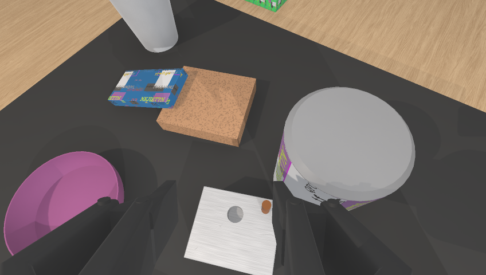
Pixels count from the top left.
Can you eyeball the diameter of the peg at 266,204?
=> About 0.3 inches
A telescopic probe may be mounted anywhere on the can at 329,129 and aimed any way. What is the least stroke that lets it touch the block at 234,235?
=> About 0.2 inches
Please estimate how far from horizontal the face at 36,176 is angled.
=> About 82°
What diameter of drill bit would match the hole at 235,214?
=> About 0.5 inches
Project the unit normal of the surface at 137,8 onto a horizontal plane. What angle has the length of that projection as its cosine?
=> About 6°
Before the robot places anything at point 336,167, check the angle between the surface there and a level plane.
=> About 0°
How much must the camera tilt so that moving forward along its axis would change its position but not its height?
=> About 64°
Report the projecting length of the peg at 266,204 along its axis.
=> About 0.9 inches
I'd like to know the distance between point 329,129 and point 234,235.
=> About 4.3 inches
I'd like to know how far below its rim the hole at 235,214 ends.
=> About 0.3 inches
